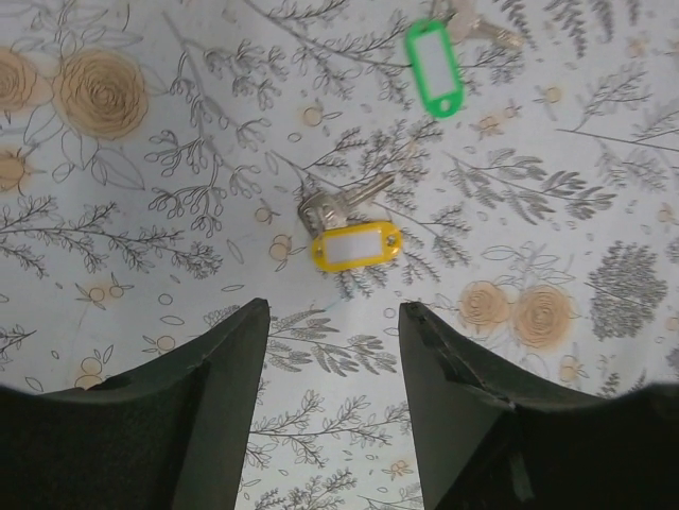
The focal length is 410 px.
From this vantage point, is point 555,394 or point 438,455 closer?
point 555,394

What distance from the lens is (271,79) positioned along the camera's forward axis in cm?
19.8

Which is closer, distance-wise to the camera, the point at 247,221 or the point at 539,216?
the point at 247,221

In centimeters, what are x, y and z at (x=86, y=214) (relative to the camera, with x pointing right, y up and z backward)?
(-12.0, 2.2, -19.2)

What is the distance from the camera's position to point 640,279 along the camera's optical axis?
0.839 ft

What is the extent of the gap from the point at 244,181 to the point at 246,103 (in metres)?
0.037

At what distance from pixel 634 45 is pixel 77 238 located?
12.34 inches

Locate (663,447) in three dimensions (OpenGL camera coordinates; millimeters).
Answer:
(27, -16, -34)

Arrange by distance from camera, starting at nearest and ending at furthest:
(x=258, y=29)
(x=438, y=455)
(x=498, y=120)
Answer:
(x=438, y=455) → (x=258, y=29) → (x=498, y=120)

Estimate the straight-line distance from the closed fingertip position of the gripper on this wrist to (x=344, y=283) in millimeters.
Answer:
71

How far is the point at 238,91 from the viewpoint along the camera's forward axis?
0.643 ft

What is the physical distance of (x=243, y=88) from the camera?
19.6cm

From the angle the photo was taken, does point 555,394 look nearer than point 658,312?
Yes

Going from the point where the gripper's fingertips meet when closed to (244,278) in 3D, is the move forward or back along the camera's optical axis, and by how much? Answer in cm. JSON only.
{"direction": "forward", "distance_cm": 6.0}

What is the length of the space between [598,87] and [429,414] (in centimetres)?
22.3

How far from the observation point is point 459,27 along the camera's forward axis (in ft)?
0.691

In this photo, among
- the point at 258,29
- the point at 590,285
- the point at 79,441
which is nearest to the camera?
the point at 79,441

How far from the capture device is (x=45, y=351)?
0.197m

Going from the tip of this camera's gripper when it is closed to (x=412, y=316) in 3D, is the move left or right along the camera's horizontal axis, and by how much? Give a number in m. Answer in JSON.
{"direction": "right", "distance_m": 0.026}

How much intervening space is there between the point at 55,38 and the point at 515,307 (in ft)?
0.875

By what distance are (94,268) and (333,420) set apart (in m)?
0.146

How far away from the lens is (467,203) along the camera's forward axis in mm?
226

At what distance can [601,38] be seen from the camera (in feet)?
0.744

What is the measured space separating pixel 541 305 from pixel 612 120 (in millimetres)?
114

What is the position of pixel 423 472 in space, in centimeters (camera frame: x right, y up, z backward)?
(2.3, -5.8, -11.3)

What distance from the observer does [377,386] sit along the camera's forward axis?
0.763ft

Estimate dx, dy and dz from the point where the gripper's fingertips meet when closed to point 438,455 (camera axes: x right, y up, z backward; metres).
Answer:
(0.026, -0.027, 0.054)
